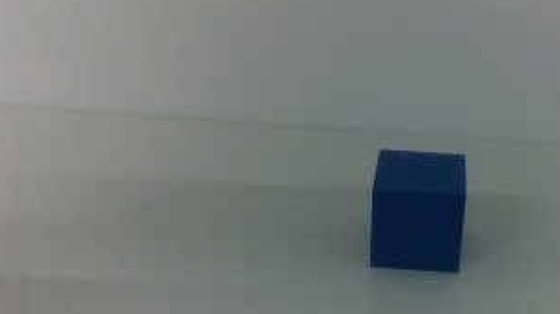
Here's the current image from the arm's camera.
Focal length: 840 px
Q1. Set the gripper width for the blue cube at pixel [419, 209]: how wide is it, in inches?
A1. That'd be about 2.0 in.

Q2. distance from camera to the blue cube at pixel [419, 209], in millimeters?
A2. I'd estimate 456 mm.

